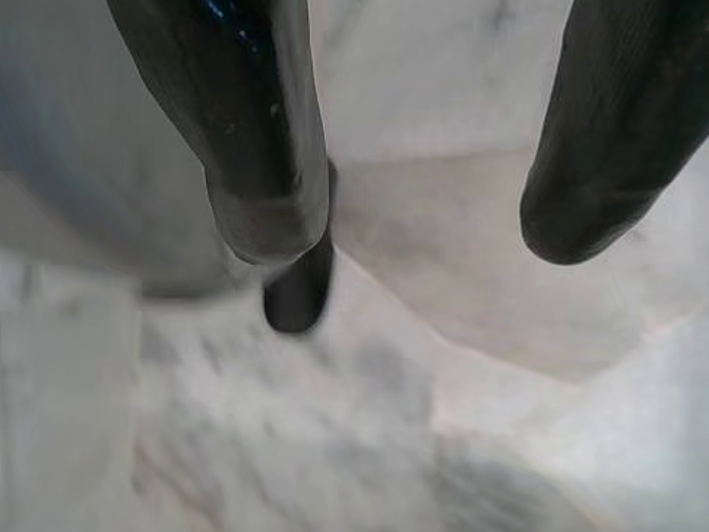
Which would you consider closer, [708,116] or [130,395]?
[708,116]

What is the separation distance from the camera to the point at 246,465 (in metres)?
0.606

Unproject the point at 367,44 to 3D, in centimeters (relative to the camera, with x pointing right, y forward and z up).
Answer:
(1.4, 60.7, 23.7)

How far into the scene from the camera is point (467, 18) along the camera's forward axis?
0.600m

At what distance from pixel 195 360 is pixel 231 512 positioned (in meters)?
0.161

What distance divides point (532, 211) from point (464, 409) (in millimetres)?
524

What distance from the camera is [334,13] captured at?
2.003 feet

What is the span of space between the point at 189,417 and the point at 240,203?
1.913ft

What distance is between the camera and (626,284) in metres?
0.584

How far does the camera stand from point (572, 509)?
0.579 m

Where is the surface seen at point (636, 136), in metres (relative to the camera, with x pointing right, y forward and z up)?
(0.033, 0.065, 0.015)

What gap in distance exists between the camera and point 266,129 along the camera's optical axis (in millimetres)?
64

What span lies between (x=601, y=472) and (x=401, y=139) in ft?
1.313

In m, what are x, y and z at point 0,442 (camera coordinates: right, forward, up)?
(-0.375, 0.627, -0.187)

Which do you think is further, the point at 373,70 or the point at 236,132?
the point at 373,70

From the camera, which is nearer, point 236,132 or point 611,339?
point 236,132

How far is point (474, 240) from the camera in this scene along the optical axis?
59.6 cm

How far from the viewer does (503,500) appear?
0.585 m

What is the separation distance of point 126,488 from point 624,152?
2.164 feet

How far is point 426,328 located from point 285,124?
544mm

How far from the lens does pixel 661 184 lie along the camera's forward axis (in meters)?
0.073
